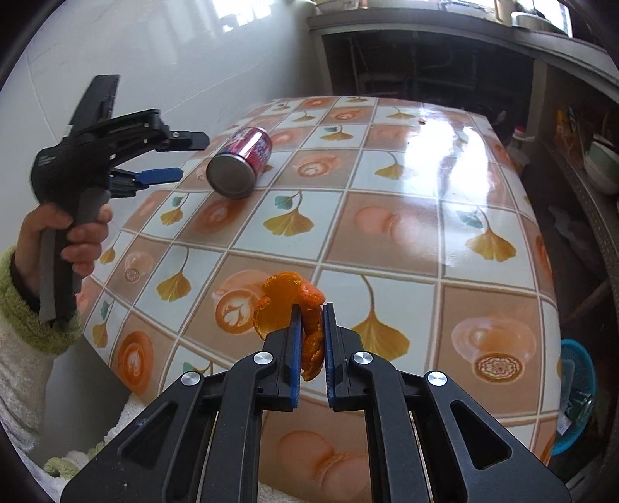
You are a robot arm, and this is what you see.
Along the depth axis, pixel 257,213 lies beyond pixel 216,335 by 85 mm.
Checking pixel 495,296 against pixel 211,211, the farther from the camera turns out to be pixel 211,211.
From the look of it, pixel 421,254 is 178 mm from the camera.
